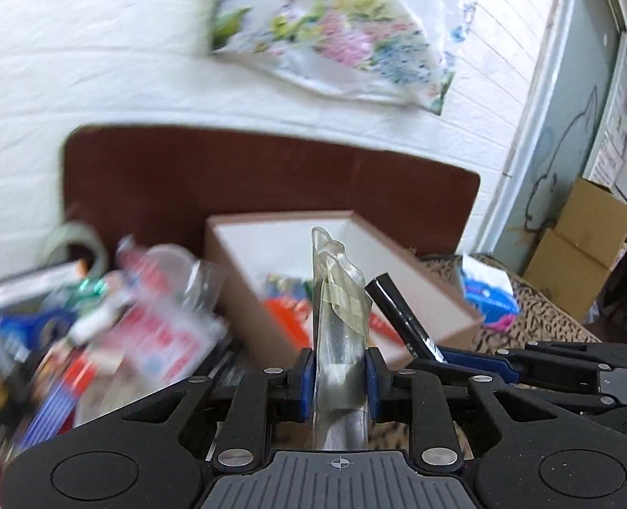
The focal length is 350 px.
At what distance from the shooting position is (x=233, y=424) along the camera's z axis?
0.232ft

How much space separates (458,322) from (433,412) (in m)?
0.405

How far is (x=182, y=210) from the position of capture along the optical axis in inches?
17.78

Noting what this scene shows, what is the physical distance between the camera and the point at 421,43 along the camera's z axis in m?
0.441

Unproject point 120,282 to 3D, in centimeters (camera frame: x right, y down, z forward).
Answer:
(-22.1, 2.8, 35.2)

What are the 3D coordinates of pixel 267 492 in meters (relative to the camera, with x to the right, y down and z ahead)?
(-0.009, 0.041, 0.049)

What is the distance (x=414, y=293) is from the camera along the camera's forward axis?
1.647ft

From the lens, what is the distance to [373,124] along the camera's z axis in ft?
1.911

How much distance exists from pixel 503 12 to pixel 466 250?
2.377 feet

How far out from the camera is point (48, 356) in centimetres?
20.9

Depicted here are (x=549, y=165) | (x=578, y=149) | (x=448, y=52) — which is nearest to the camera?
(x=448, y=52)

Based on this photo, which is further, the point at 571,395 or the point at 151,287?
the point at 151,287

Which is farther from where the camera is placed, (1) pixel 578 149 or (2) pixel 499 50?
(1) pixel 578 149

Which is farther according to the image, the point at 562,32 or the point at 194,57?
the point at 562,32

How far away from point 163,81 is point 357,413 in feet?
1.393

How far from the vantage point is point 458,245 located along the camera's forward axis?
3.115ft

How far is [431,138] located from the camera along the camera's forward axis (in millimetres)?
686

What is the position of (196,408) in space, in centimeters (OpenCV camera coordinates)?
(-3.0, 3.8, 7.8)

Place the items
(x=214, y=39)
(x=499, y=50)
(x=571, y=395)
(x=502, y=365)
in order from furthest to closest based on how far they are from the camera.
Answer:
1. (x=499, y=50)
2. (x=214, y=39)
3. (x=502, y=365)
4. (x=571, y=395)

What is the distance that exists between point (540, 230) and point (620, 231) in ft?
1.310

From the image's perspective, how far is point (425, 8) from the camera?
1.434ft

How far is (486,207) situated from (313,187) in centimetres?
67.7

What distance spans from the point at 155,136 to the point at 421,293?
1.398 feet
